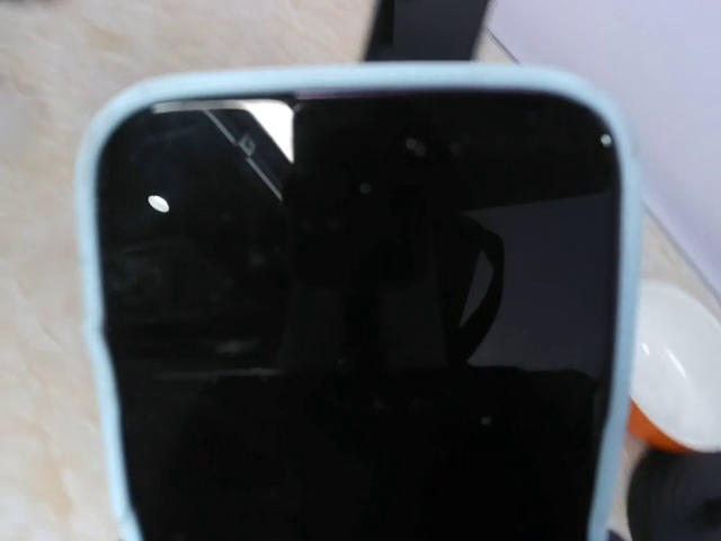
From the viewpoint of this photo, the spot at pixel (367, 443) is 3 inches away.
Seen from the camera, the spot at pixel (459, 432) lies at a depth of 3 inches.
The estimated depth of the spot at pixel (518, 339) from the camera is 3 inches.
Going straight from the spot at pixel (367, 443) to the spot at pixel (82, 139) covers 15 inches.
